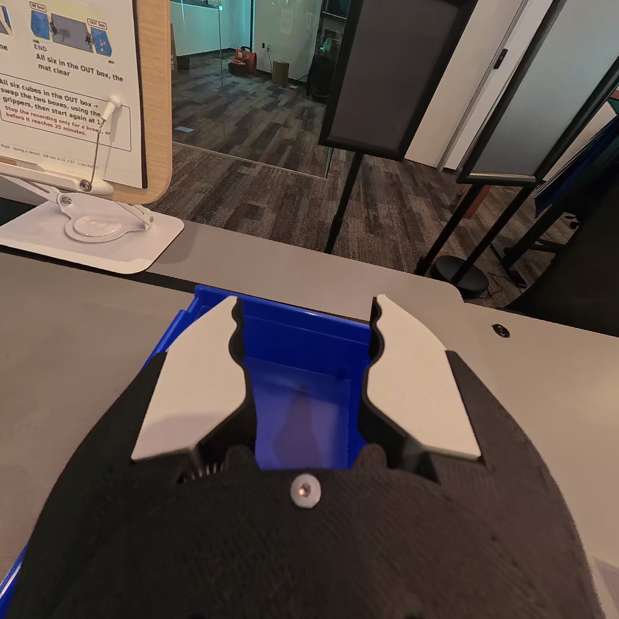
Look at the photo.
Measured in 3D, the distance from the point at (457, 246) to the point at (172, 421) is 2.54 meters.
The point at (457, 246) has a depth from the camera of 2.19 meters.
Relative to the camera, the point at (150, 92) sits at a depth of 0.26 meters.
